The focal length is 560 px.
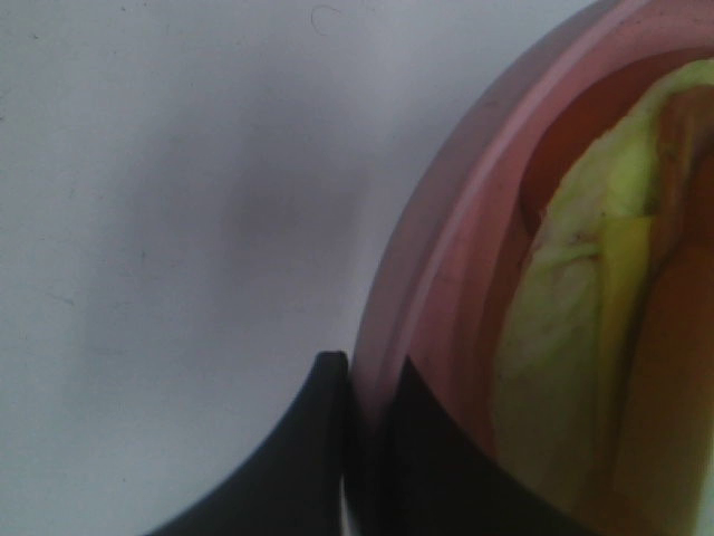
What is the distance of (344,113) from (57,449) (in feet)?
0.604

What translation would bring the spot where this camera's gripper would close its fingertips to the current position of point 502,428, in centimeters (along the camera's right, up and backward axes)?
(3.3, -1.0, -0.8)

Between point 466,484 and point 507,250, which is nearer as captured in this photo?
point 466,484

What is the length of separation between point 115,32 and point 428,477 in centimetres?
21.2

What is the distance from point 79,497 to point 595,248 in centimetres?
20.9

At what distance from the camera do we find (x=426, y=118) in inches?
11.35

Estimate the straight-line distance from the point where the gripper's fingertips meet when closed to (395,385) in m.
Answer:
0.024

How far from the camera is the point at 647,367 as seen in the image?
11.6 cm

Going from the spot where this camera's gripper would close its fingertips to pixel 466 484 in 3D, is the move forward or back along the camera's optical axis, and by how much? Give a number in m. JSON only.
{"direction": "back", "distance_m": 0.050}

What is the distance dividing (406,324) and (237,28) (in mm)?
194

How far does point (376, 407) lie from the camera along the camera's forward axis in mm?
95

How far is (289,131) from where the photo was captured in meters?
0.253

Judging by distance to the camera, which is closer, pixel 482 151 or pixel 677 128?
pixel 482 151

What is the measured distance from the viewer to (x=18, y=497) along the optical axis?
0.207 meters

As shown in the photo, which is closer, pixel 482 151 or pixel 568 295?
pixel 482 151

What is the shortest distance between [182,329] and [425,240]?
17.0 centimetres

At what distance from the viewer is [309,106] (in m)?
0.257

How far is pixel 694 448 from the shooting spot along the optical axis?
4.32 inches

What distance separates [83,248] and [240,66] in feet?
0.326

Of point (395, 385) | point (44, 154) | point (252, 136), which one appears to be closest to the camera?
point (395, 385)

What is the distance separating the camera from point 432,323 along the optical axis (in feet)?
0.412

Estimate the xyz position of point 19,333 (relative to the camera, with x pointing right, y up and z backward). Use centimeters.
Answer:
(-12.4, -3.2, -20.6)

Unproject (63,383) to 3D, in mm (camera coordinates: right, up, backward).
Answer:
(-111, -52, -213)

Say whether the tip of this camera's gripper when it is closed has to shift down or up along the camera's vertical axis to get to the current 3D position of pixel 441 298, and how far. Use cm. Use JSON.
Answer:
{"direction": "up", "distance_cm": 2.0}

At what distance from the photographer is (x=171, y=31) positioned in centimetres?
22.8

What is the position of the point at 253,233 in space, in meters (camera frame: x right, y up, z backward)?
(-0.046, 0.006, -0.246)

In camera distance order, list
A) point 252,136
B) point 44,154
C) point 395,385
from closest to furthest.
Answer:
point 395,385 < point 44,154 < point 252,136
